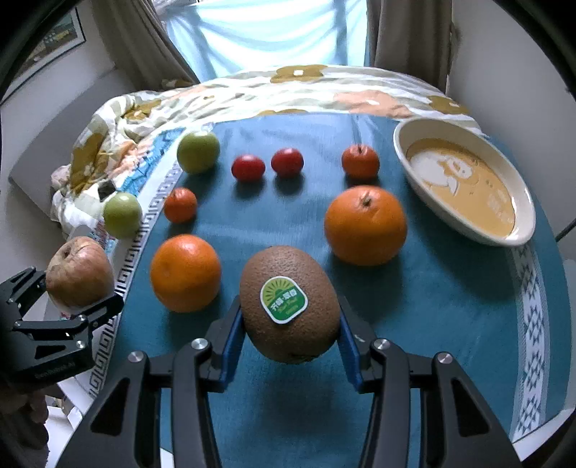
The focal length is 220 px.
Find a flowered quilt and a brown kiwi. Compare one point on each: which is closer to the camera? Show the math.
Flowered quilt: pixel (288, 90), depth ≈ 75.1 cm
Brown kiwi: pixel (290, 304), depth ≈ 9.2 cm
Depths: 9.2 < 75.1
Closer: brown kiwi
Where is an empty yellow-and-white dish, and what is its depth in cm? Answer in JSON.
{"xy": [468, 180], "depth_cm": 19.0}
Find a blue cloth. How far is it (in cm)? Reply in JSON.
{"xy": [450, 306], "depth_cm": 13.6}
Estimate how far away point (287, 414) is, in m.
0.116
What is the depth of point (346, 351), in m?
0.084
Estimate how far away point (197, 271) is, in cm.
13.7
